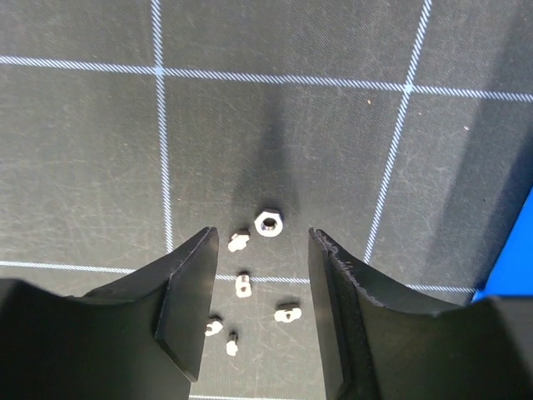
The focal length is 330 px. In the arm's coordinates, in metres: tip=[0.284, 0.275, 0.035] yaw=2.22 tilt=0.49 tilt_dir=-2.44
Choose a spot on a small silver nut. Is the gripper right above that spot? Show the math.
Small silver nut: pixel (269, 224)
Where the gripper would land: (263, 223)
Offset right in the picture ≈ 0.003 m
Offset up in the picture ≈ -0.003 m
Picture right, in the arm's axes = (cos(yaw), sin(yaw)) = (cos(2.22), sin(2.22)) = (-0.605, 0.797)
Picture up, in the arm's axes = (-sin(yaw), cos(yaw)) = (-0.797, -0.605)
Move = offset right × picture right + offset up × picture up = 0.003 × (-0.605, 0.797) + (-0.003) × (-0.797, -0.605) = (0.001, 0.004) m
New position = tip + move = (0.284, 0.275) + (0.001, 0.004) = (0.285, 0.279) m
Distance to move = √(0.001² + 0.004²) = 0.004 m
Lined up (within 0.02 m)? 0.004 < 0.02, so yes
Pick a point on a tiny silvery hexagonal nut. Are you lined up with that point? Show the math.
Tiny silvery hexagonal nut: pixel (243, 287)
Where the gripper would land: (263, 223)
Offset right in the picture ≈ -0.011 m
Offset up in the picture ≈ -0.044 m
Picture right, in the arm's axes = (cos(yaw), sin(yaw)) = (cos(2.22), sin(2.22)) = (-0.605, 0.797)
Picture up, in the arm's axes = (-sin(yaw), cos(yaw)) = (-0.797, -0.605)
Move = offset right × picture right + offset up × picture up = -0.011 × (-0.605, 0.797) + (-0.044) × (-0.797, -0.605) = (0.042, 0.018) m
New position = tip + move = (0.284, 0.275) + (0.042, 0.018) = (0.326, 0.293) m
Distance to move = √(0.042² + 0.018²) = 0.046 m
Lined up (within 0.02 m)? 0.046 ≥ 0.02, so no
